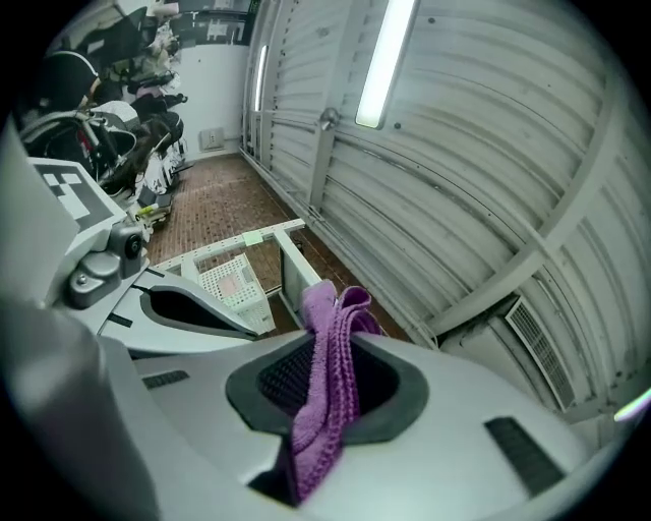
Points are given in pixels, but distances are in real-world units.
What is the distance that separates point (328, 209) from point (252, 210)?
40.51 inches

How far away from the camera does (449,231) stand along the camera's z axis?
0.973 m

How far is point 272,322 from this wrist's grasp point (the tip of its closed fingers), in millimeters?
629

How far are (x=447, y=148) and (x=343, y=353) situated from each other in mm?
1322

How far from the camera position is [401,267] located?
1.431m

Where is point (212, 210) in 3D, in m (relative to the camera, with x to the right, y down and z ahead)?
(-1.620, -0.667, 1.765)

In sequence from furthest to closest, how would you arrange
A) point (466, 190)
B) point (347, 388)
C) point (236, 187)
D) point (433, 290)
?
point (236, 187), point (433, 290), point (466, 190), point (347, 388)

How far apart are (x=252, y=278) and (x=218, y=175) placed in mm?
3347

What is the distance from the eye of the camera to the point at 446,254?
1.044 m

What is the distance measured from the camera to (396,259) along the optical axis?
1452 mm

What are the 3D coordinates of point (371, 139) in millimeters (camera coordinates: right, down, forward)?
(385, -1081, 1168)

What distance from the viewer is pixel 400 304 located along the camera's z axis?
119.7cm

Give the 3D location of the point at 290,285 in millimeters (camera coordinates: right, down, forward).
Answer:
(-248, 172, 951)

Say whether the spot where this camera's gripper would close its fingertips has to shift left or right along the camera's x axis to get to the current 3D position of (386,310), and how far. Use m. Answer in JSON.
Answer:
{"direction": "right", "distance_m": 0.510}

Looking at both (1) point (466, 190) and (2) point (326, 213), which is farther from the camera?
(2) point (326, 213)

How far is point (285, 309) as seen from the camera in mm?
1097

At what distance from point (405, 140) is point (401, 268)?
113.0 cm

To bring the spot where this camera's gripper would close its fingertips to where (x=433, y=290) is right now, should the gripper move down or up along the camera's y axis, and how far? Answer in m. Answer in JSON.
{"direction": "down", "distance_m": 0.237}

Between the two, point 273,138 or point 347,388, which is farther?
point 273,138

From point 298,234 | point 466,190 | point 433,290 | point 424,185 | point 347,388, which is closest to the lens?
point 347,388

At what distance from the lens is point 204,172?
2.588 m

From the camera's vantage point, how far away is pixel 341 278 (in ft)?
4.680

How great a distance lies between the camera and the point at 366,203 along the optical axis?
1.508m

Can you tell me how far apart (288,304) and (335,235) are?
0.921m

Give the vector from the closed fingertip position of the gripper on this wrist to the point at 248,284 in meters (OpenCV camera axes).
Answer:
(-0.280, 0.040, 0.398)

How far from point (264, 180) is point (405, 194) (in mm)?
2531
